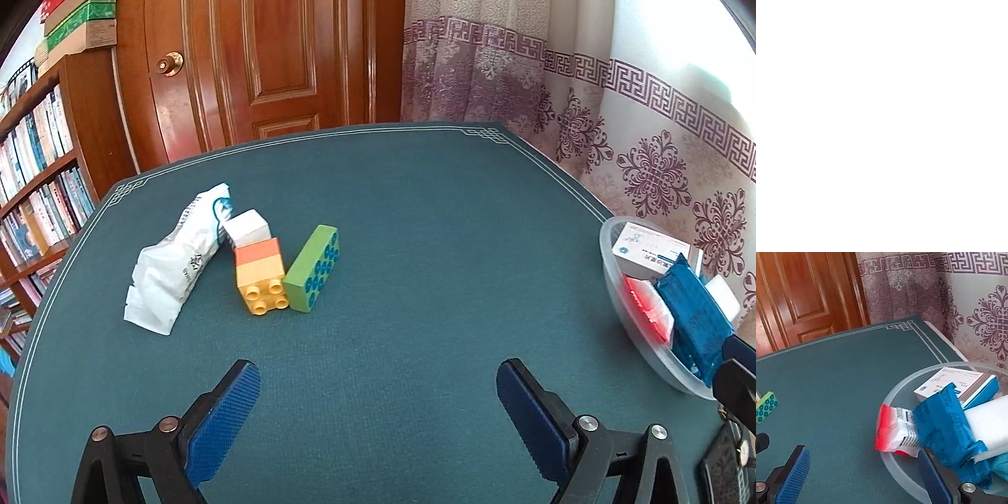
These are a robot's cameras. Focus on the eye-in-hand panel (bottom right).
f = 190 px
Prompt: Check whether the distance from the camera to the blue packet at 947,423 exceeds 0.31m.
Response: no

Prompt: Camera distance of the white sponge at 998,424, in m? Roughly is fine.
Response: 0.14m

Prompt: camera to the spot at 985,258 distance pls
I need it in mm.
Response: 256mm

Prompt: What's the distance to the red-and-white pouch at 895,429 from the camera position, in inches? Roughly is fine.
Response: 7in

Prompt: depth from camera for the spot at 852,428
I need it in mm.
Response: 256mm

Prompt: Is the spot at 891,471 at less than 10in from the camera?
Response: yes

